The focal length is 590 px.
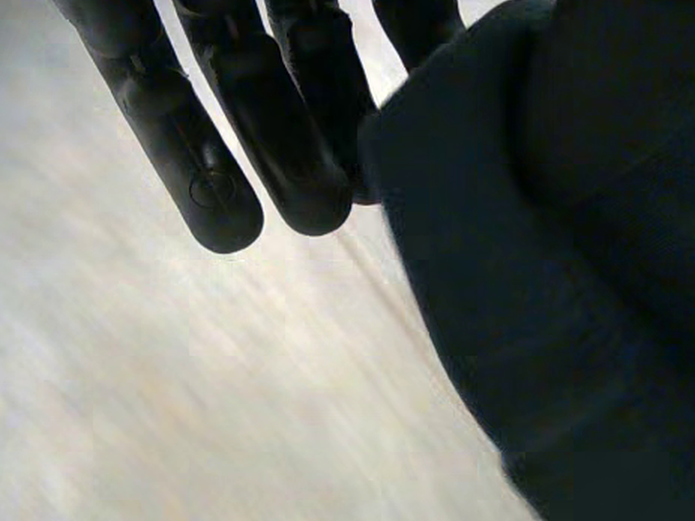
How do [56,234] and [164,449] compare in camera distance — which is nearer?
[164,449]

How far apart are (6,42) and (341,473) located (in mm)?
1001

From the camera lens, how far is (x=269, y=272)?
32.10 inches

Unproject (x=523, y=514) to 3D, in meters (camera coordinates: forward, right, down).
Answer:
(0.636, 0.191, 0.276)

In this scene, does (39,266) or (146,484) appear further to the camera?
(39,266)

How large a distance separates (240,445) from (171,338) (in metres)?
0.174

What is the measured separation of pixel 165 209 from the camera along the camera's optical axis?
0.890 metres

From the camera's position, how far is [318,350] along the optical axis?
2.468ft

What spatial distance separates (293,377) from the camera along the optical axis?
740mm

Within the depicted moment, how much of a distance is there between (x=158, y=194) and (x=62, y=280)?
7.07 inches

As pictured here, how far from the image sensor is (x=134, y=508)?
0.691m

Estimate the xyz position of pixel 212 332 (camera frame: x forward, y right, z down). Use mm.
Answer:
(784, -175, 93)

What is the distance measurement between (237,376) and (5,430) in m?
0.294

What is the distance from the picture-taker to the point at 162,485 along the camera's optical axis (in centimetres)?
69.9

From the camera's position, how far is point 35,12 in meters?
1.147

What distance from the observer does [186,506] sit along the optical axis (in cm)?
68.4

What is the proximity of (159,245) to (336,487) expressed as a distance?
1.381ft

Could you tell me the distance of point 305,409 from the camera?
0.719 m

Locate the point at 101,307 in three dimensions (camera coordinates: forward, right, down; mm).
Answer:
(823, -334, 63)

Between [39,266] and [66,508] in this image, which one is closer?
[66,508]

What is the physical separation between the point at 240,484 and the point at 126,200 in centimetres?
46.0
